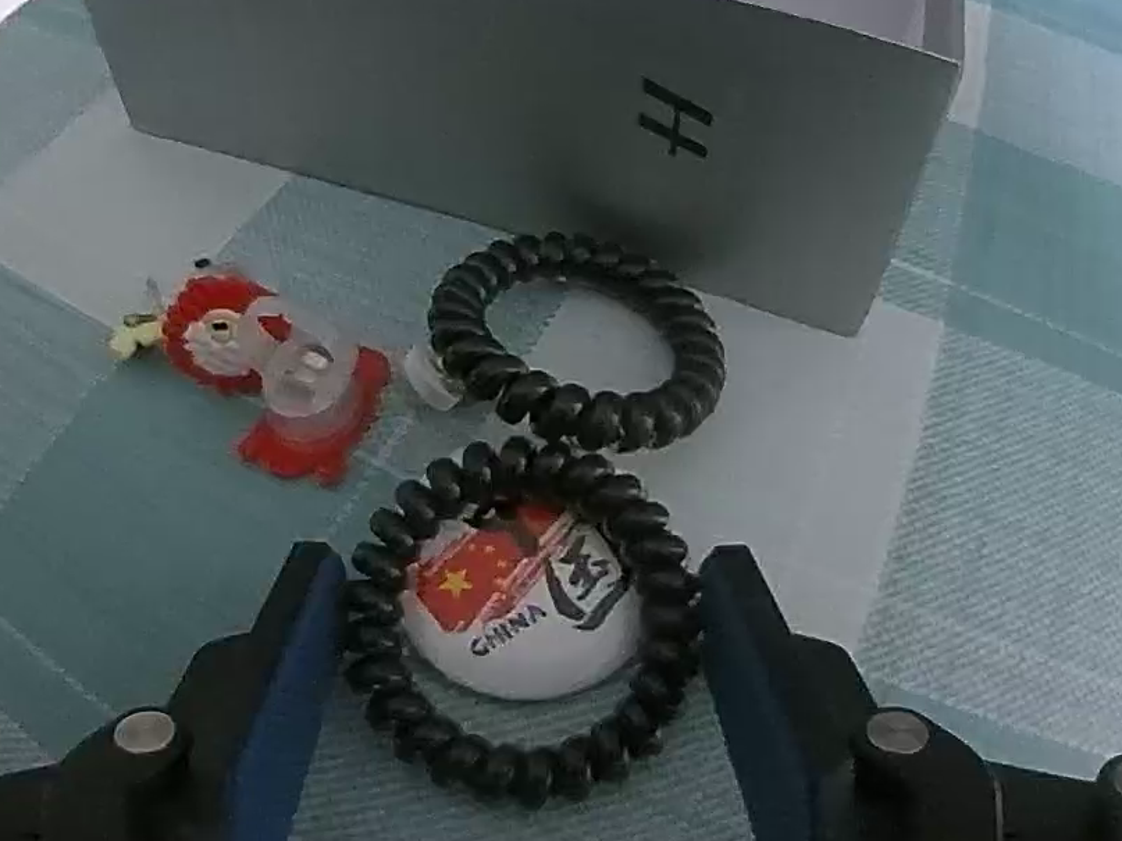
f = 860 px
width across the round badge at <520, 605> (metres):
0.033
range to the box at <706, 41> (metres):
0.120
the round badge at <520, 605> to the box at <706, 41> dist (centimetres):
8.7
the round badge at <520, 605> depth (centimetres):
11.9
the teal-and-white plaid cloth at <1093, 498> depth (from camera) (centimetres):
13.0
